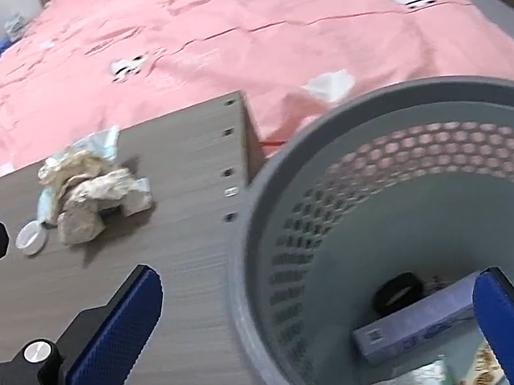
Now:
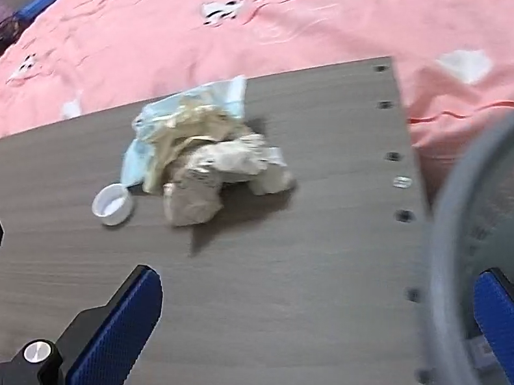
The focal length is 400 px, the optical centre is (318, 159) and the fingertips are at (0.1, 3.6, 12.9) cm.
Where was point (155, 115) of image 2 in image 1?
[54, 164]
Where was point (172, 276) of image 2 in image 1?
[72, 284]
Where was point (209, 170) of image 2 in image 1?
[85, 199]
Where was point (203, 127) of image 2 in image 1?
[82, 168]
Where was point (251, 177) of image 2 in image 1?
[119, 202]
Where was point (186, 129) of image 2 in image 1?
[70, 171]
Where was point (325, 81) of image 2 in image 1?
[187, 120]
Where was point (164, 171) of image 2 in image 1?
[58, 205]
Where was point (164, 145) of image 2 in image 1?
[56, 185]
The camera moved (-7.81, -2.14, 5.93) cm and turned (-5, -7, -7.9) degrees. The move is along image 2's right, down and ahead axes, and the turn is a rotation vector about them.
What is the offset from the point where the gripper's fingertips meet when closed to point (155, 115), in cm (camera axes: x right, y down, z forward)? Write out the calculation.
Match in image 1: (54, 164)
Lens distortion: too large to triangulate
Depth: about 27.1 cm
Right of the camera: about -11.8 cm
Down from the camera: about -3.2 cm
From the fingertips = (right, down, depth) - fingertips = (-11.8, -3.2, 27.1) - (0.1, 3.6, 12.9) = (-11.9, -6.8, 14.2) cm
Between the fingers? no
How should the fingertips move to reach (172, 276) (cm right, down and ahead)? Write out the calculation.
Match in image 1: (72, 284)
Lens distortion: too large to triangulate
Depth: about 21.8 cm
Right of the camera: about -8.6 cm
Down from the camera: about 6.9 cm
From the fingertips = (right, down, depth) - fingertips = (-8.6, 6.9, 21.8) - (0.1, 3.6, 12.9) = (-8.7, 3.3, 8.9) cm
Between the fingers? no
